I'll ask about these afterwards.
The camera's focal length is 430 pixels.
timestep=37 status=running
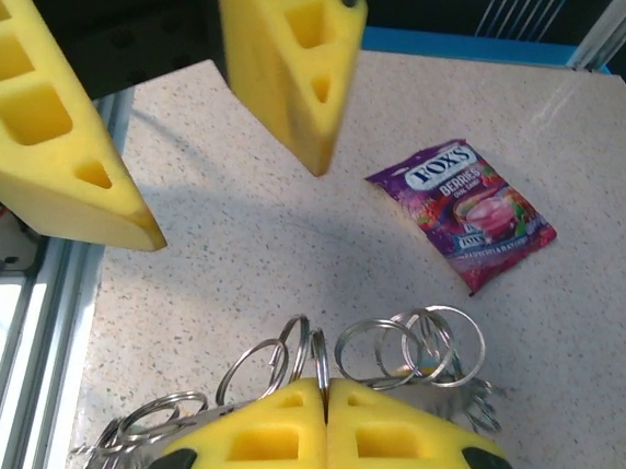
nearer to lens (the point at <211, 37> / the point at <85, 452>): the point at <211, 37>
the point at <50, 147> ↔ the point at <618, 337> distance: 19.5 inches
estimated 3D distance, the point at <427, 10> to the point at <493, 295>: 17.7 inches
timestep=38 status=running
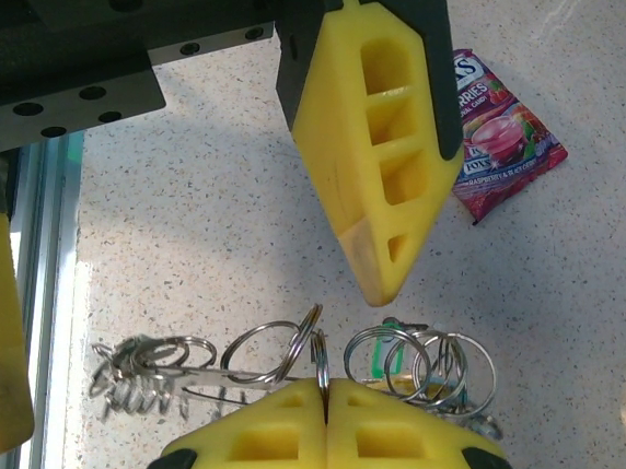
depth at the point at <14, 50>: 3.7 inches
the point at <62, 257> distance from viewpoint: 13.0 inches
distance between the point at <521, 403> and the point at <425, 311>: 4.1 inches
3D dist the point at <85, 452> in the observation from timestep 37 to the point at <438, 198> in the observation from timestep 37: 14.5 inches
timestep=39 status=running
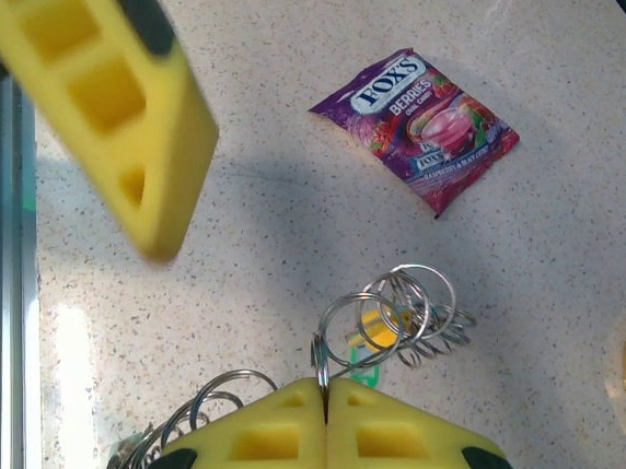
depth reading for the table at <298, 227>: 14.8 inches
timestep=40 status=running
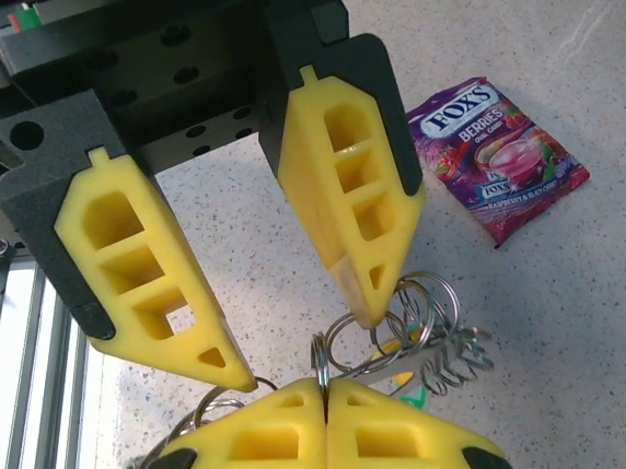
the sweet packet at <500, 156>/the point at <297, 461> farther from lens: the sweet packet at <500, 156>
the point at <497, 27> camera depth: 20.6 inches
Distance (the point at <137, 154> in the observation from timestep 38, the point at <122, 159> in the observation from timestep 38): 0.5 inches
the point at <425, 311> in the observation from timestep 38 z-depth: 13.9 inches
